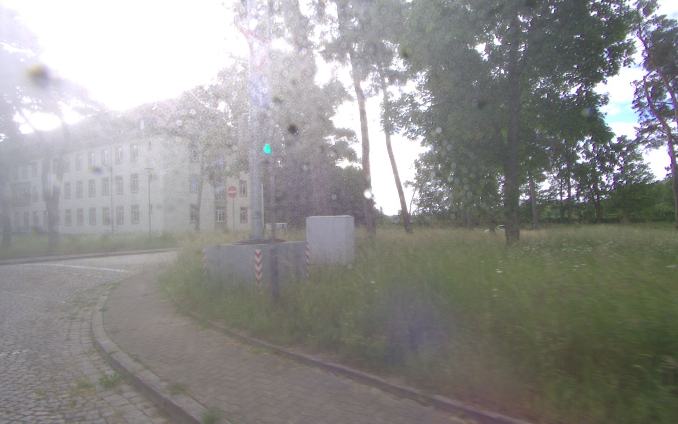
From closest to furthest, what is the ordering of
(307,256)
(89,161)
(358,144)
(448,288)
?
1. (448,288)
2. (307,256)
3. (358,144)
4. (89,161)

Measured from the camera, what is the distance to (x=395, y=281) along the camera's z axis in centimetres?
527

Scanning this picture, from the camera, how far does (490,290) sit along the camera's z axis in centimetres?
450

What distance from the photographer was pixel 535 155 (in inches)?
674

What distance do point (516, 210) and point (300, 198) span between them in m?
12.6

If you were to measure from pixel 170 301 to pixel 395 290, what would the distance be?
4.88 metres

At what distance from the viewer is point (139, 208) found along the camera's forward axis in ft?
150

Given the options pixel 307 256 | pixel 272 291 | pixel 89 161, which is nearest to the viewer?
pixel 272 291

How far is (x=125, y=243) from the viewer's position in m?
26.4

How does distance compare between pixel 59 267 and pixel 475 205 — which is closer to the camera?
pixel 59 267

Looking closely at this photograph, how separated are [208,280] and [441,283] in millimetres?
4361

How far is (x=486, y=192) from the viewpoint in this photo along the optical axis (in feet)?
59.5

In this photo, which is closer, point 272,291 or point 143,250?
point 272,291

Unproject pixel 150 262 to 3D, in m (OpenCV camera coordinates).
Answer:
(-8.57, 2.24, 17.69)

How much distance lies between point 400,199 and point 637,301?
2912 cm

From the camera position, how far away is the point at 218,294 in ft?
21.7

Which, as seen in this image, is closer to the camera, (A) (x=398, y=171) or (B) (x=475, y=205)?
(B) (x=475, y=205)

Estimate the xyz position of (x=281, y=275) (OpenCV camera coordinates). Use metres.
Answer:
(-0.89, 0.95, 6.00)

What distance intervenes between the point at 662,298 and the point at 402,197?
29156 millimetres

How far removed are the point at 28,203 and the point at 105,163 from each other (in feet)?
66.0

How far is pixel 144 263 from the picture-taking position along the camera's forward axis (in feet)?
57.7

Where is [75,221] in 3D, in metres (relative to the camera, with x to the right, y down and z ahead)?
(-35.43, 1.21, 52.54)

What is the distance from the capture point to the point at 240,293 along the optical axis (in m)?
6.17
